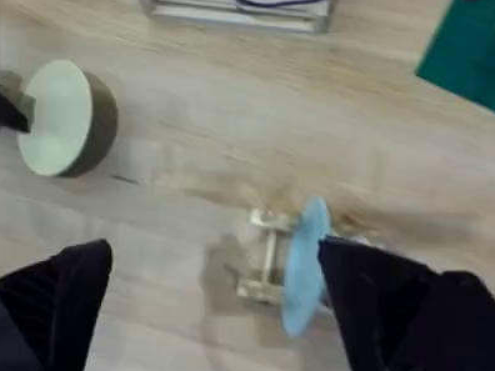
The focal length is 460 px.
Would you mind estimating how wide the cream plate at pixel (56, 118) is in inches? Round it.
4 in
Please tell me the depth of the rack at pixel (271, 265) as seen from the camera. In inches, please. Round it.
17 in
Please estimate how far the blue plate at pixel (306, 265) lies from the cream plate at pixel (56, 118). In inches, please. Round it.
11 in
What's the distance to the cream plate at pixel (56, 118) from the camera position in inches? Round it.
18 in
